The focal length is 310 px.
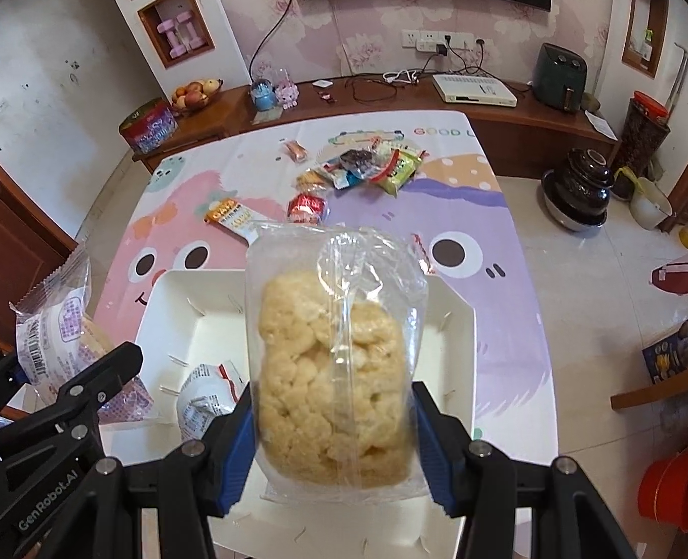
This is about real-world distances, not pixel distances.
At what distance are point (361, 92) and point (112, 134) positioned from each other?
2.06 meters

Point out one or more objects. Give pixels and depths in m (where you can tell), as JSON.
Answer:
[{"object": "white packet", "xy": [56, 333]}, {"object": "cartoon-print table", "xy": [465, 212], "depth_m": 0.379}, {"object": "wooden sideboard", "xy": [486, 111], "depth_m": 1.009}, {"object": "dark pot", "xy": [580, 187], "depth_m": 0.944}, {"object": "red bucket", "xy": [677, 485]}, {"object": "tray", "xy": [455, 323], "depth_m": 0.268}]

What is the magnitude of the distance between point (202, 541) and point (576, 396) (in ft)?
3.80

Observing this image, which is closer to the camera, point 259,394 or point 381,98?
point 259,394

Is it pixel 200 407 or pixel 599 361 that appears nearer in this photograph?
pixel 200 407

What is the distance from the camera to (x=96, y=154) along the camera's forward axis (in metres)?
1.67

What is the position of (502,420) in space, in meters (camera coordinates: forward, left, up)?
(0.249, -0.156, -0.132)

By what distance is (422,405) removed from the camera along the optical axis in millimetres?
95

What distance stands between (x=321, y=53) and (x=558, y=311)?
149.1 cm

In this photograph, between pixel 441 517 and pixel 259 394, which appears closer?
pixel 259 394

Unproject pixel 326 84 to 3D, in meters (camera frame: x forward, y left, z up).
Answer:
(1.246, 0.075, 0.918)

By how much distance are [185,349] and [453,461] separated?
342mm

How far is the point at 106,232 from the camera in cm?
161.0

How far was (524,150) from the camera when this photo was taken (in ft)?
3.68

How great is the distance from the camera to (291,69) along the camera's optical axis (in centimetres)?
125.1

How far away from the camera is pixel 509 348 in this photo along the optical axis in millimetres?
284

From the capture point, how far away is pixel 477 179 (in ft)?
1.34

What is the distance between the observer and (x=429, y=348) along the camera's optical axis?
0.974 ft
